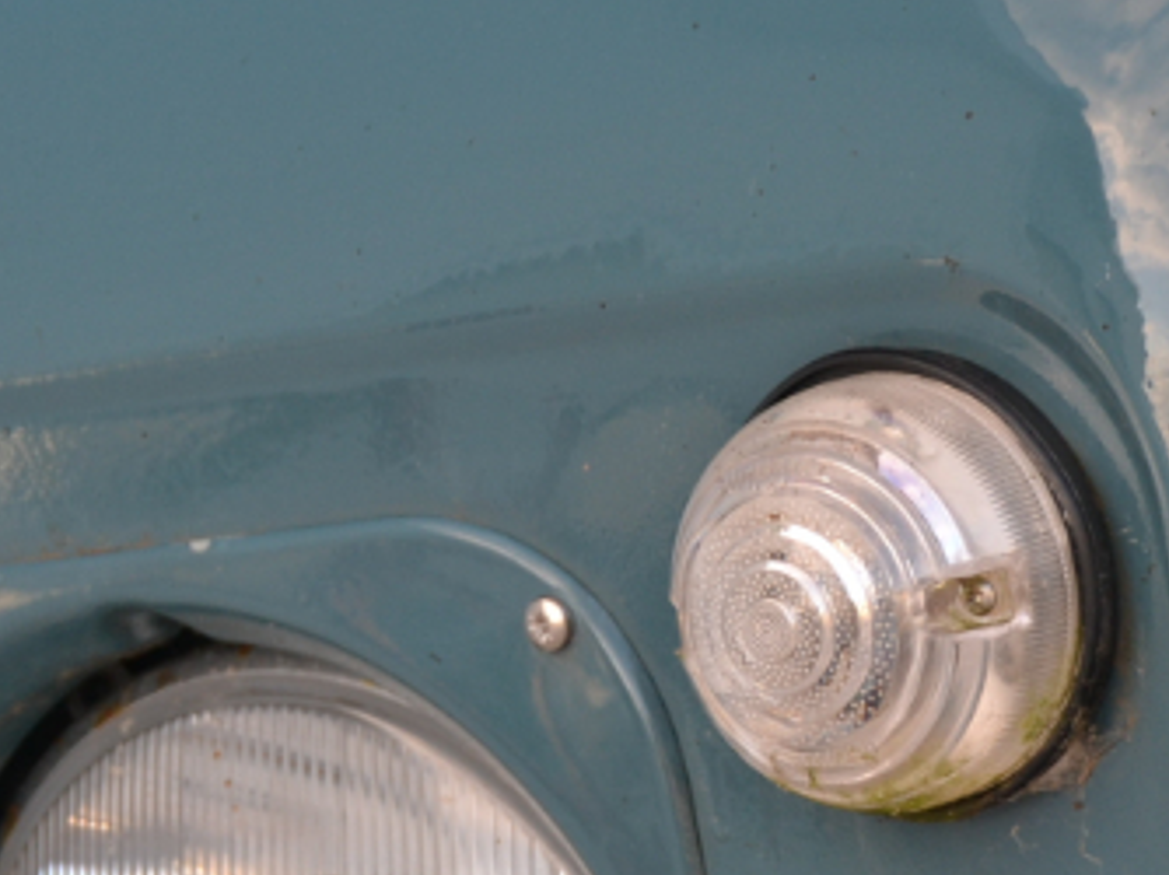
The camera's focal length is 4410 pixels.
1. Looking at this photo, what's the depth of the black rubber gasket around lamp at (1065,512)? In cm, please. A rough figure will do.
Its depth is about 68cm.
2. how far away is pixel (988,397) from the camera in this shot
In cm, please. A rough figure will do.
Maybe 68cm.
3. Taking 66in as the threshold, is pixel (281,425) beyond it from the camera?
no
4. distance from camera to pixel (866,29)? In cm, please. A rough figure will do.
Its depth is about 69cm.
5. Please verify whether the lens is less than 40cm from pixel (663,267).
no
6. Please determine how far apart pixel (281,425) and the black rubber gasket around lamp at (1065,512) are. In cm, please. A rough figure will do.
Around 14cm, point to point.
